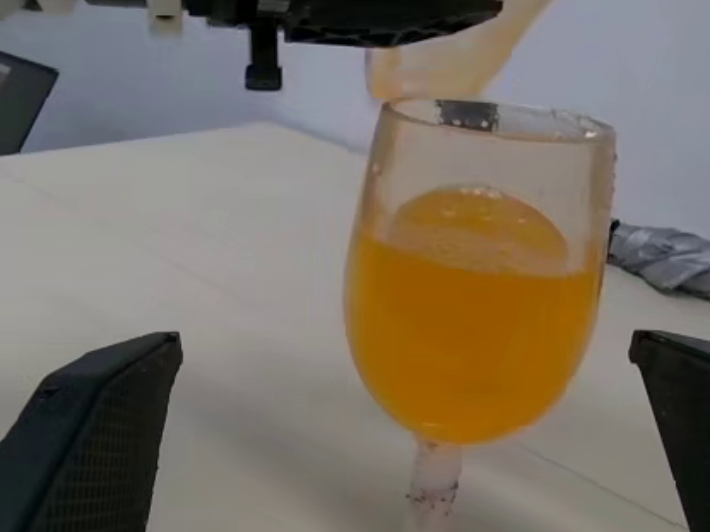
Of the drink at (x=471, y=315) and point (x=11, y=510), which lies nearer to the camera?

point (x=11, y=510)

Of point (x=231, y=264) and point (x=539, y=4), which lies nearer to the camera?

point (x=539, y=4)

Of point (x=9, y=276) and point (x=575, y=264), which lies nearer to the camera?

point (x=575, y=264)

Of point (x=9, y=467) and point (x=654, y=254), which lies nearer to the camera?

point (x=9, y=467)

